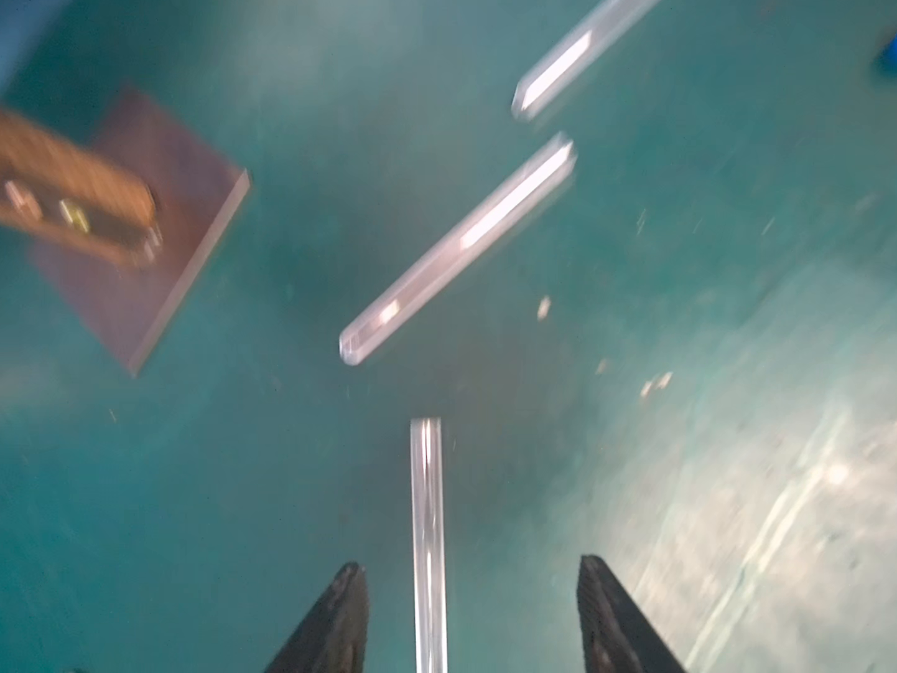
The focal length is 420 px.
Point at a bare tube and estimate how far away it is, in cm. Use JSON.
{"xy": [545, 170], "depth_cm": 20.7}
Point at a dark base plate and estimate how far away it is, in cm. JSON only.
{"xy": [126, 301], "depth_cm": 26.7}
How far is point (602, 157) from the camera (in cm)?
20.1
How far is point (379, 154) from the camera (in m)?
0.233
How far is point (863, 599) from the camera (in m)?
0.159
